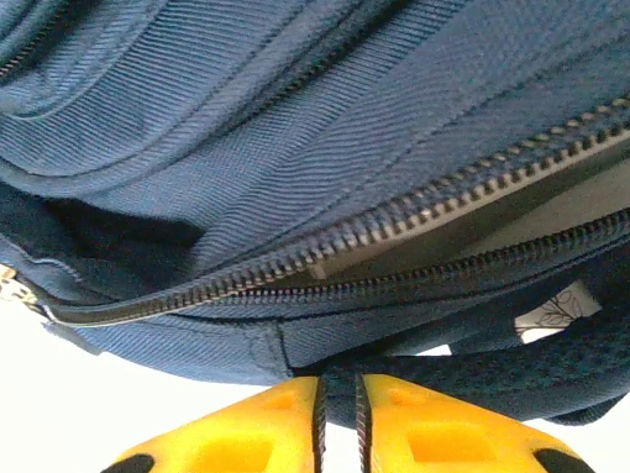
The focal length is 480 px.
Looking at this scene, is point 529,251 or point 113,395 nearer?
point 529,251

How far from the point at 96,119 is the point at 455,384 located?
3.42 inches

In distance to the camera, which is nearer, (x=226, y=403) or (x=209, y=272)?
(x=209, y=272)

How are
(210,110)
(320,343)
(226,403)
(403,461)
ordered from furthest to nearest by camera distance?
(226,403) > (320,343) > (210,110) > (403,461)

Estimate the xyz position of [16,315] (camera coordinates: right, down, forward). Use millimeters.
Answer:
(-140, 37, 232)

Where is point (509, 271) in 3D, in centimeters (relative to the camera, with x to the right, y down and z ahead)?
(3.8, 0.7, 9.2)

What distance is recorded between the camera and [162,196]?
0.10m

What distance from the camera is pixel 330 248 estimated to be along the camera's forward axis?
0.08 m

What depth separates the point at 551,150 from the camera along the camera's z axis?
0.07 metres

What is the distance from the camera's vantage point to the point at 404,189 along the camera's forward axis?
0.07 meters

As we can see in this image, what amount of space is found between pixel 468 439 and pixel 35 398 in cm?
22.0

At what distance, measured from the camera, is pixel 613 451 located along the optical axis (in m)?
0.15

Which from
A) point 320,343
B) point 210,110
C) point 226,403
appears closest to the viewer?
point 210,110

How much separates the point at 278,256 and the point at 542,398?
2.35 inches

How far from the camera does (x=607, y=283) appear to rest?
0.14m

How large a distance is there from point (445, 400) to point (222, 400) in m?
0.14

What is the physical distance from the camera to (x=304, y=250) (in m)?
0.08

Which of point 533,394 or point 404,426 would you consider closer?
point 404,426

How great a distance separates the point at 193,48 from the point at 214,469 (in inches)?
2.54

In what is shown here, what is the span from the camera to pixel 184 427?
0.07 m

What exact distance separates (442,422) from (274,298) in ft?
0.13

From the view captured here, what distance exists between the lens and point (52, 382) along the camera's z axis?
22.3cm

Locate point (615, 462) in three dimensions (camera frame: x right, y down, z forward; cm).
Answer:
(9.7, 7.3, 15.3)
